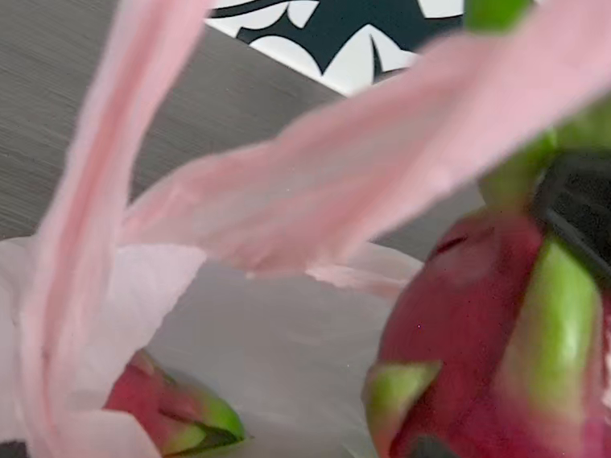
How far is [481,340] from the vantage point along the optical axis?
0.14 metres

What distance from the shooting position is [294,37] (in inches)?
24.92

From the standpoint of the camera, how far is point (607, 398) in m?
0.13

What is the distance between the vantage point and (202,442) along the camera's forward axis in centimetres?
30.7

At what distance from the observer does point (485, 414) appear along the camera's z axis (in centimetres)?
13.4

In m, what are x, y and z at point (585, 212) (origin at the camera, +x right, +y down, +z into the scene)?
(0.053, -0.004, 0.116)

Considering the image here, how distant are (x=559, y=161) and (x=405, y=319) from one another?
62mm

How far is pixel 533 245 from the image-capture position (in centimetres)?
12.5

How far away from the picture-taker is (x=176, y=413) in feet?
0.94

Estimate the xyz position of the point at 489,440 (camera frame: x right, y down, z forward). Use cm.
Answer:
(3.9, 4.3, 13.4)

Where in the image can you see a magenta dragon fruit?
(592, 413)

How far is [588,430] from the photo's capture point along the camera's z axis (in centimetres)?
12.8

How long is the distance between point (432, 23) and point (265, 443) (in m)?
0.47
